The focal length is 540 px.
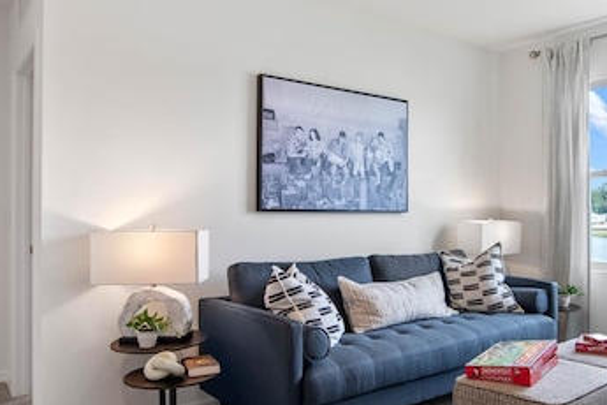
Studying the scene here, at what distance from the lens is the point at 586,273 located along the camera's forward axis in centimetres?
393

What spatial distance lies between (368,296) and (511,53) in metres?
2.86

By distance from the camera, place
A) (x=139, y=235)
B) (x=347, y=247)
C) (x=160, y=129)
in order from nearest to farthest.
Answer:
1. (x=139, y=235)
2. (x=160, y=129)
3. (x=347, y=247)

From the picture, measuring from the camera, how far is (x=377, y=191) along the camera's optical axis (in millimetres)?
3871

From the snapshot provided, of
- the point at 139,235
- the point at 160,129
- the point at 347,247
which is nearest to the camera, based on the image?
the point at 139,235

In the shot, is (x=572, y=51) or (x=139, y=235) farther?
(x=572, y=51)

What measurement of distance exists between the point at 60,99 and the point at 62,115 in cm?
8

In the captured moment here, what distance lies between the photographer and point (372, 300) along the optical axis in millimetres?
2995

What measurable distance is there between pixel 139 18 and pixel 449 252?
2.57m

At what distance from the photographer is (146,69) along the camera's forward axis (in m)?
3.02

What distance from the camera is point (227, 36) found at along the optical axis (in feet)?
10.9

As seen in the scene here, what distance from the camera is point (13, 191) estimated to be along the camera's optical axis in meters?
3.60

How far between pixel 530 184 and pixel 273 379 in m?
3.08

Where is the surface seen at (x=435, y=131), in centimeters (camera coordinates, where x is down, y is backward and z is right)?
(-57, -431, 108)

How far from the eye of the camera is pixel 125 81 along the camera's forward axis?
295 cm

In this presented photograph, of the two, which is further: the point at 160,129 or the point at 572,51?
the point at 572,51

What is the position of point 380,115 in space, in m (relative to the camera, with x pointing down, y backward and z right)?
(-0.63, -3.92, 0.57)

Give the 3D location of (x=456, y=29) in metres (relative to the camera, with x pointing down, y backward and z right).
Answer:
(-1.35, -4.21, 1.21)

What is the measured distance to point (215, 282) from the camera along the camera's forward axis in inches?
125

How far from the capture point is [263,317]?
2.42 metres

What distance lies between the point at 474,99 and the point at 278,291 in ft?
9.20

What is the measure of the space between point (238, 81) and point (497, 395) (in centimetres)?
229
